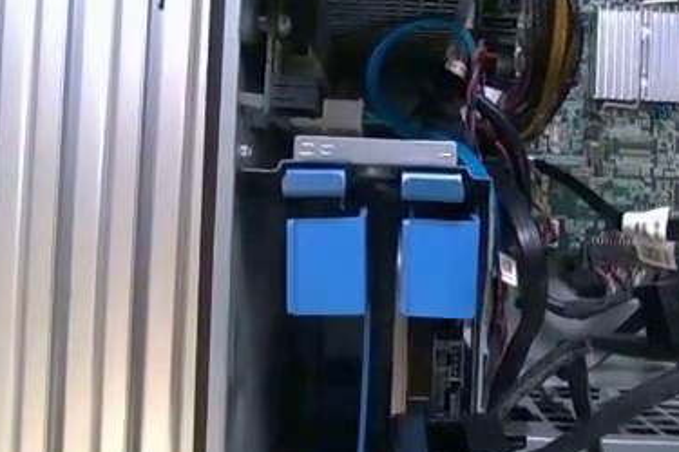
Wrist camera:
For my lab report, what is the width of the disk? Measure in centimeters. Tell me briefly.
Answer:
Probably around 2.1 cm.
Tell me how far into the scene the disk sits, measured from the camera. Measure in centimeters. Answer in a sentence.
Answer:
The camera is 19.2 cm from the disk.
